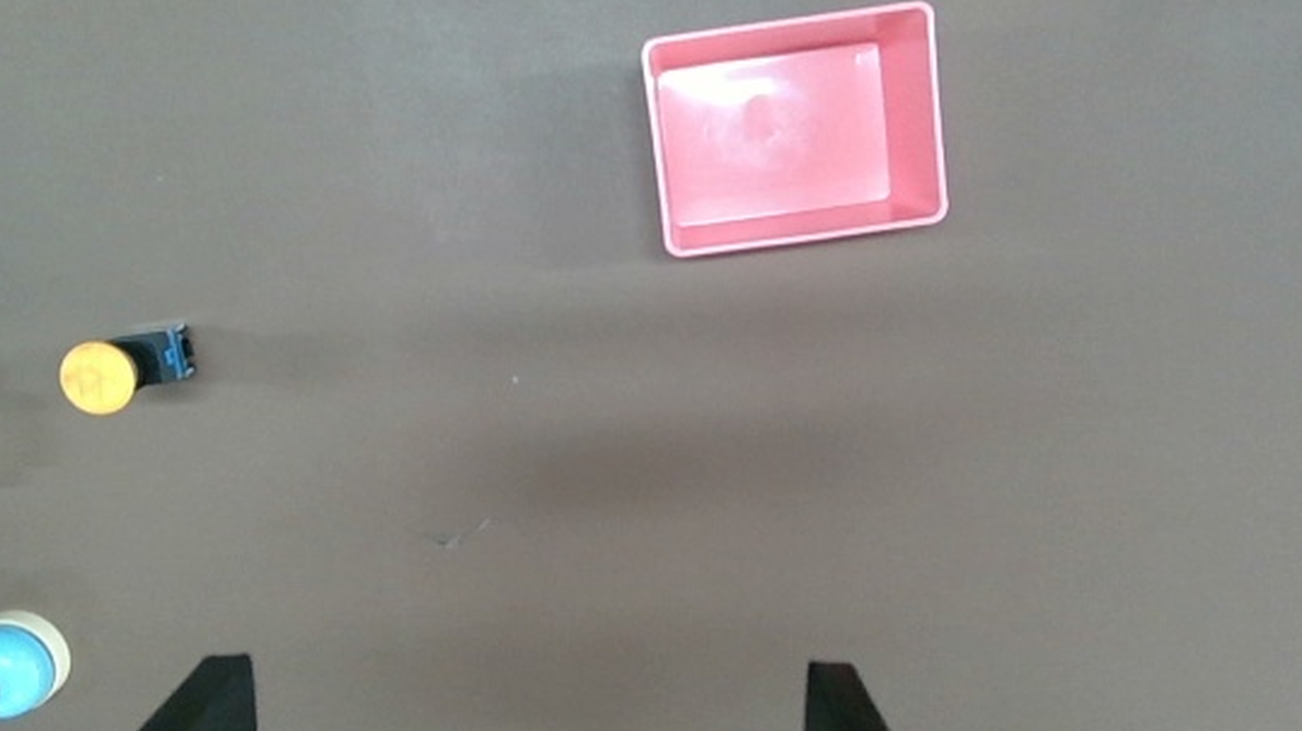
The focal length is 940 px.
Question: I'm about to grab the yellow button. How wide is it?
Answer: 39 mm

